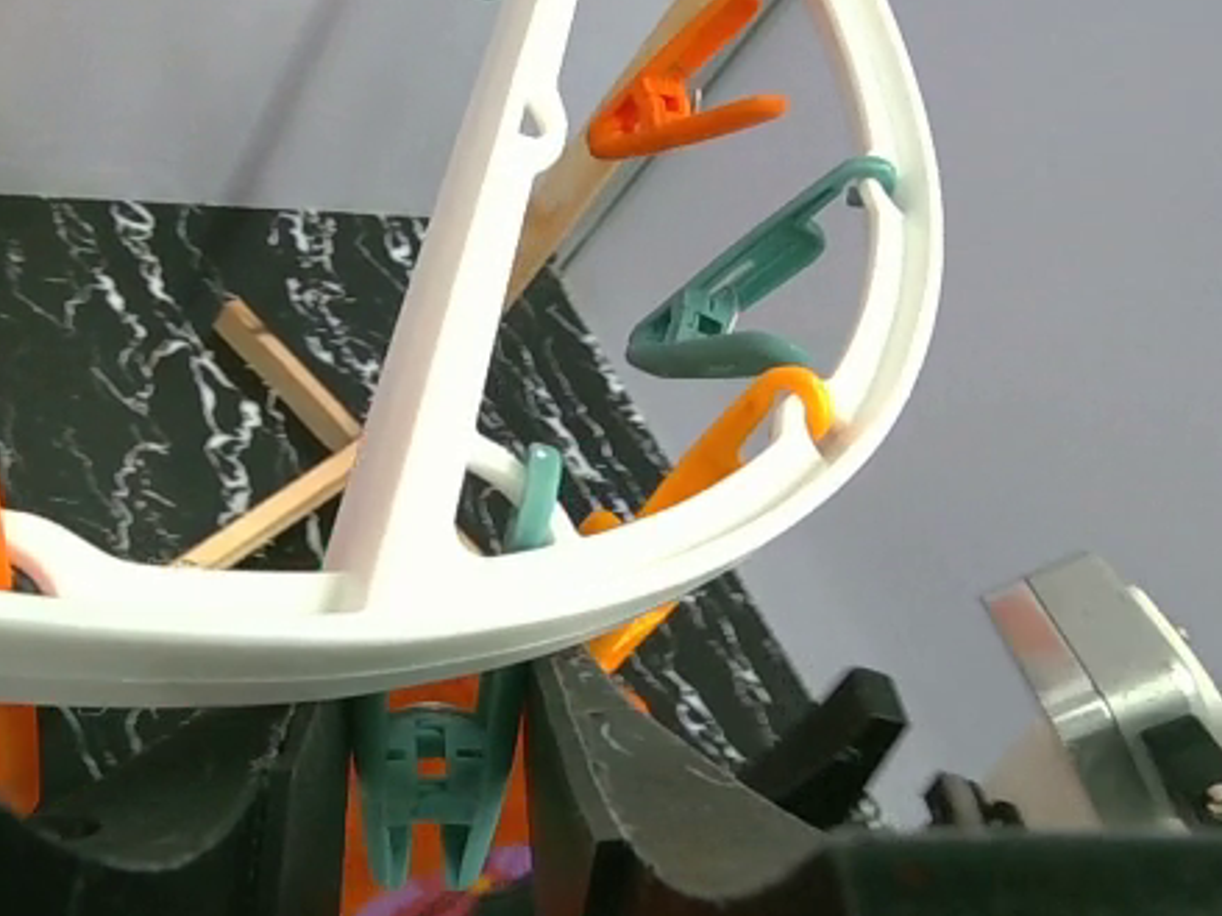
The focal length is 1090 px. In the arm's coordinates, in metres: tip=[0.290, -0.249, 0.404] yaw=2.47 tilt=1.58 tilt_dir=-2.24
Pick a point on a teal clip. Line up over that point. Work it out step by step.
Teal clip: at (688, 338)
Going straight down, the gripper lands at: (446, 640)
Error right in the image ≈ 0.031 m
Error up in the image ≈ 0.057 m
Image right, in the arm's axes = (cos(yaw), sin(yaw)) = (cos(2.47), sin(2.47)) = (-0.783, 0.622)
Image up, in the arm's axes = (-sin(yaw), cos(yaw)) = (-0.622, -0.783)
Move = error right × image right + error up × image up = 0.031 × (-0.783, 0.622) + 0.057 × (-0.622, -0.783) = (-0.060, -0.025) m
Target = tip + move = (0.290, -0.249) + (-0.060, -0.025) = (0.230, -0.274) m
Length of the move = √((-0.060)² + (-0.025)²) = 0.065 m
Already lined up (within 0.02 m)? 0.065 ≥ 0.02, so no
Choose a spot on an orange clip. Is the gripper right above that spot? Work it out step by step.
Orange clip: at (713, 455)
Going straight down, the gripper lands at: (446, 640)
Error right in the image ≈ 0.027 m
Error up in the image ≈ 0.024 m
Image right, in the arm's axes = (cos(yaw), sin(yaw)) = (cos(2.47), sin(2.47)) = (-0.783, 0.622)
Image up, in the arm's axes = (-sin(yaw), cos(yaw)) = (-0.622, -0.783)
Move = error right × image right + error up × image up = 0.027 × (-0.783, 0.622) + 0.024 × (-0.622, -0.783) = (-0.036, -0.002) m
Target = tip + move = (0.290, -0.249) + (-0.036, -0.002) = (0.254, -0.251) m
Length of the move = √((-0.036)² + (-0.002)²) = 0.036 m
Lined up (within 0.02 m)? 0.036 ≥ 0.02, so no
